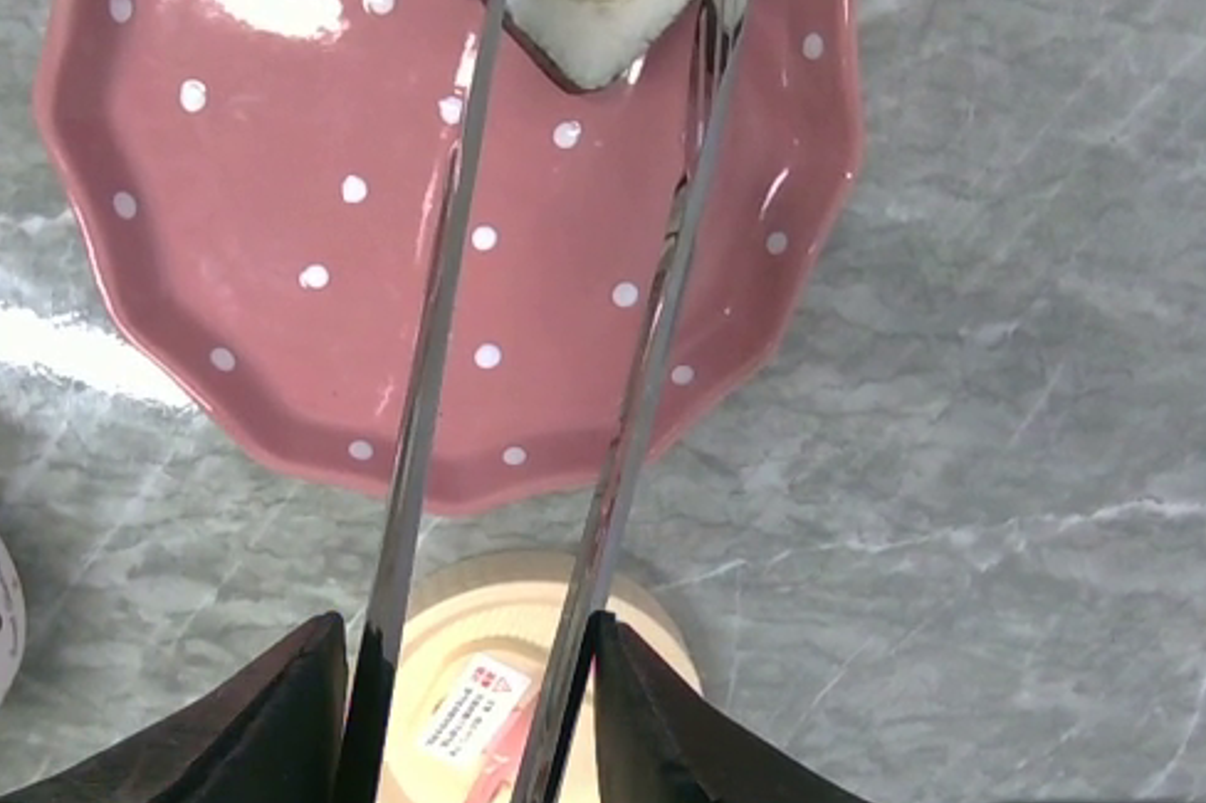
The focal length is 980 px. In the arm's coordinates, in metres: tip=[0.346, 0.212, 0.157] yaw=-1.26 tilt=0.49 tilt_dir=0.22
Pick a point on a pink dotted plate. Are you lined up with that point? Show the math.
Pink dotted plate: pixel (312, 228)
Going straight down, the gripper lands at: (465, 404)
Gap right in the picture ≈ -0.039 m
Gap up in the picture ≈ 0.048 m
Picture right, in the arm's axes = (cos(yaw), sin(yaw)) = (cos(-1.26), sin(-1.26)) = (0.306, -0.952)
Picture up, in the arm's axes = (-sin(yaw), cos(yaw)) = (0.952, 0.306)
Move = gap right * picture right + gap up * picture up = -0.039 * (0.306, -0.952) + 0.048 * (0.952, 0.306) = (0.034, 0.052) m
Target = tip + move = (0.346, 0.212) + (0.034, 0.052) = (0.380, 0.264) m
Distance to move = sqrt(0.034^2 + 0.052^2) = 0.062 m
Lined up (within 0.02 m)? 0.062 >= 0.02, so no
